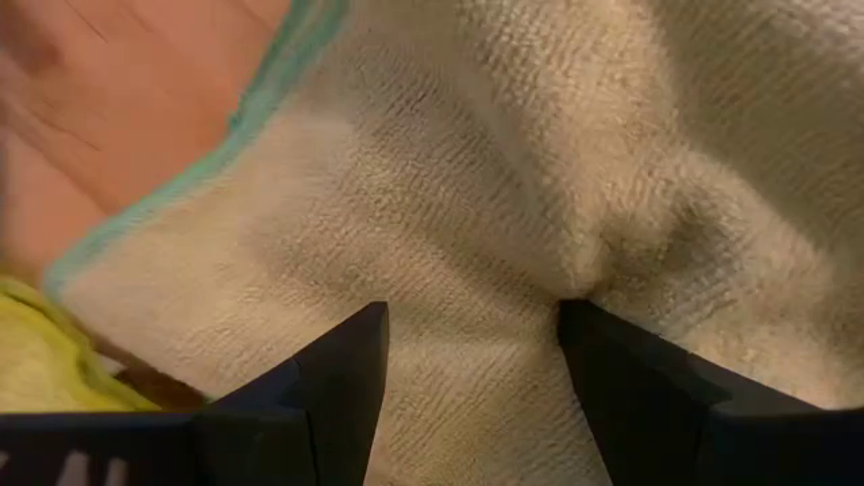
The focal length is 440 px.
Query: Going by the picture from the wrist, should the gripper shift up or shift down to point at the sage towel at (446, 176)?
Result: Up
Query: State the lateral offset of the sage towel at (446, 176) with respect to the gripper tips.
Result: 0.9 cm to the left
